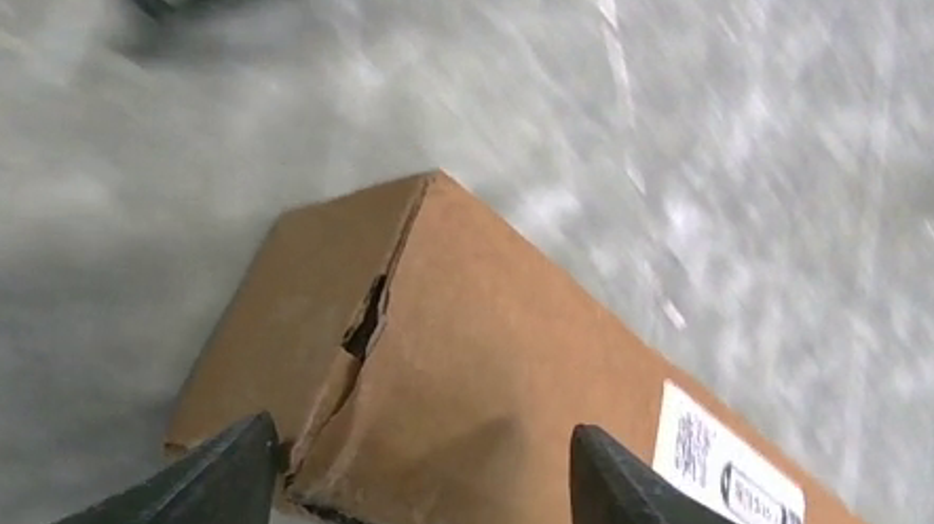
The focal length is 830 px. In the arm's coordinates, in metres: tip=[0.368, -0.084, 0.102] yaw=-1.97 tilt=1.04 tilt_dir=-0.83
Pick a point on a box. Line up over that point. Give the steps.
Box: pixel (425, 358)
Where the gripper would land: (397, 435)
Error right in the image: about 0.008 m
Error up in the image: about 0.015 m
Image right, in the arm's axes = (cos(yaw), sin(yaw)) = (cos(-1.97), sin(-1.97)) = (-0.389, -0.921)
Image up, in the arm's axes = (-sin(yaw), cos(yaw)) = (0.921, -0.389)
Move = error right * image right + error up * image up = 0.008 * (-0.389, -0.921) + 0.015 * (0.921, -0.389) = (0.011, -0.013) m
New position = tip + move = (0.368, -0.084) + (0.011, -0.013) = (0.379, -0.097) m
Length of the move = sqrt(0.011^2 + (-0.013)^2) = 0.017 m
Lined up before moving (within 0.02 m)? 0.017 < 0.02, so yes
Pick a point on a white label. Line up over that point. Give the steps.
White label: pixel (702, 457)
Where the gripper would land: (397, 435)
Error right in the image: about 0.098 m
Error up in the image: about -0.011 m
Image right, in the arm's axes = (cos(yaw), sin(yaw)) = (cos(-1.97), sin(-1.97)) = (-0.389, -0.921)
Image up, in the arm's axes = (-sin(yaw), cos(yaw)) = (0.921, -0.389)
Move = error right * image right + error up * image up = 0.098 * (-0.389, -0.921) + (-0.011) * (0.921, -0.389) = (-0.048, -0.086) m
New position = tip + move = (0.368, -0.084) + (-0.048, -0.086) = (0.320, -0.170) m
Length of the move = sqrt((-0.048)^2 + (-0.086)^2) = 0.098 m
Lined up before moving (within 0.02 m)? 0.098 >= 0.02, so no
